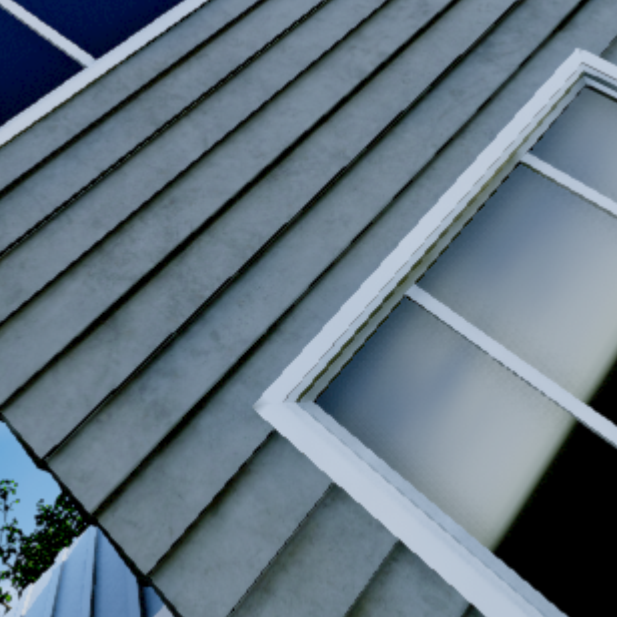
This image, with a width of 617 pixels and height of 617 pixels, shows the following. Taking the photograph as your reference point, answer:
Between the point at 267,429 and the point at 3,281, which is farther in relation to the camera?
the point at 3,281

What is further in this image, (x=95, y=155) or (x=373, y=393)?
(x=95, y=155)

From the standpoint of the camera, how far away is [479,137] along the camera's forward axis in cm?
246

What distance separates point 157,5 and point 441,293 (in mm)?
2111

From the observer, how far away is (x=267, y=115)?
8.86 feet

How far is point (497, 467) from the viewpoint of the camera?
202cm

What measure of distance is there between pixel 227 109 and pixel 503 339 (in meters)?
1.51

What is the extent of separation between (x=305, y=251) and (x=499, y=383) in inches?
32.9

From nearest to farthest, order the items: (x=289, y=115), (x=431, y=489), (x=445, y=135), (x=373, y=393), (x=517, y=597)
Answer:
(x=517, y=597), (x=431, y=489), (x=373, y=393), (x=445, y=135), (x=289, y=115)

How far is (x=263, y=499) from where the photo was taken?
81.9 inches

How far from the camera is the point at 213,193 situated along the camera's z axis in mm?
2568

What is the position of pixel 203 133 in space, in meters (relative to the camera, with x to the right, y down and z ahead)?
(-0.42, -0.74, 2.71)

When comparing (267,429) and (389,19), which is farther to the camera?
(389,19)

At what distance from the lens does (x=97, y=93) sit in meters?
2.91

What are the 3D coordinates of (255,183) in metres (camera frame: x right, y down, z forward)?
(-0.20, -0.50, 2.57)

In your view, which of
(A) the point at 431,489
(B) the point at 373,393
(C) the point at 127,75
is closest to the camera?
(A) the point at 431,489

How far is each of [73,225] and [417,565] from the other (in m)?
1.73

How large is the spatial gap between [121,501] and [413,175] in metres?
1.44

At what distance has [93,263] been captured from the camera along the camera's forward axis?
8.35 ft

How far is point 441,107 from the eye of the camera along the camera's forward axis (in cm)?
255

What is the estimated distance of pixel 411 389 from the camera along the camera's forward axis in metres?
2.17

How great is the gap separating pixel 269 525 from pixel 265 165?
1.30 metres

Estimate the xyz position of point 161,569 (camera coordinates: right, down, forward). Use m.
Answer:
(-0.38, 0.70, 2.07)
